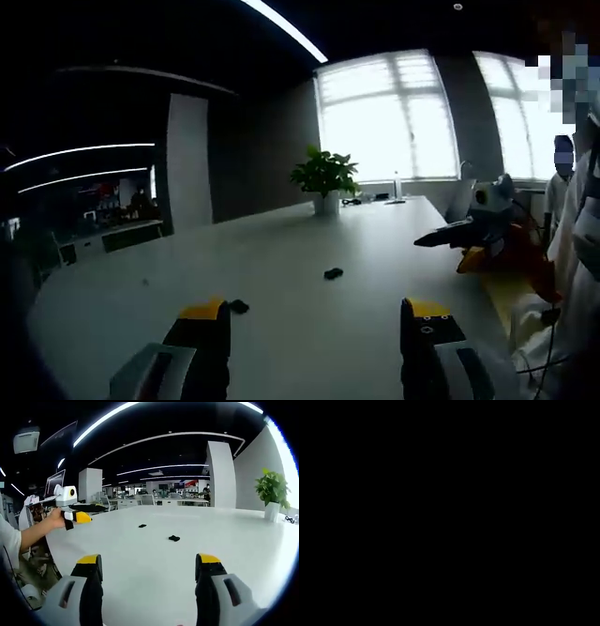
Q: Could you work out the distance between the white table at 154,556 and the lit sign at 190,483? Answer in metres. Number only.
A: 5.15
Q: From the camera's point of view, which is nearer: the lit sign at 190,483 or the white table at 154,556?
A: white table
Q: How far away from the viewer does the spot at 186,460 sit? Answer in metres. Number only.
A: 3.85
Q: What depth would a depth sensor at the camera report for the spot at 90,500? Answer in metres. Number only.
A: 4.45
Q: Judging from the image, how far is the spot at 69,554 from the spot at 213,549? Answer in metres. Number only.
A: 0.37
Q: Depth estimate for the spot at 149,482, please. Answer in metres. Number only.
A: 4.87
